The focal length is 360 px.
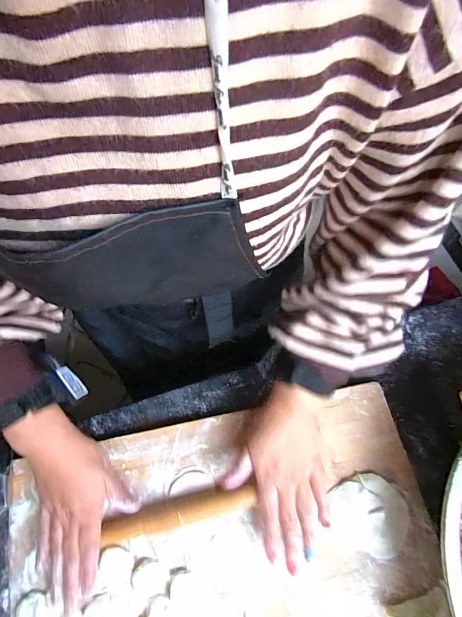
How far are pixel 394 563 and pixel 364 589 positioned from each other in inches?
1.68

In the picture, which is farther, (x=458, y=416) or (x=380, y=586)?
(x=458, y=416)

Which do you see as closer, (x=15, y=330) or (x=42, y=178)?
(x=42, y=178)

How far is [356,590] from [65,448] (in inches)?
13.27

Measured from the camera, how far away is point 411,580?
0.38m

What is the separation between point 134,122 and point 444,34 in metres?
0.14

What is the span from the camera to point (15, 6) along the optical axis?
123 mm

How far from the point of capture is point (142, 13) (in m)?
0.13

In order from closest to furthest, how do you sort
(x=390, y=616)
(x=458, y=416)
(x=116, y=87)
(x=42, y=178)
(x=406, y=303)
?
(x=116, y=87)
(x=42, y=178)
(x=406, y=303)
(x=390, y=616)
(x=458, y=416)

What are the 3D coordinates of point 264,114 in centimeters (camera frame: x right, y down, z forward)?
(1.5, -8.8, 16.4)

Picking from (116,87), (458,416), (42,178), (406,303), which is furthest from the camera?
(458,416)

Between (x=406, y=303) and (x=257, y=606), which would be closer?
(x=406, y=303)

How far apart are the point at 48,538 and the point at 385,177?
465 millimetres

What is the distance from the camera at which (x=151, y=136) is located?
0.16m

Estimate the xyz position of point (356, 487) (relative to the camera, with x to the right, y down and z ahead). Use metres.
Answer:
(0.141, 0.202, 0.409)

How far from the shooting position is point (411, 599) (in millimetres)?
369

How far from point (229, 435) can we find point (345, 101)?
37.5cm

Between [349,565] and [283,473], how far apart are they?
12.3cm

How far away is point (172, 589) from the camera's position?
380 millimetres

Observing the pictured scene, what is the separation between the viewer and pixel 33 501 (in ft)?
1.40

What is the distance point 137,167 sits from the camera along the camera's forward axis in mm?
175

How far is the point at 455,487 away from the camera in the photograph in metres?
0.34

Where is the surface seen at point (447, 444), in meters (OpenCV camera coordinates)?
(0.263, 0.165, 0.440)
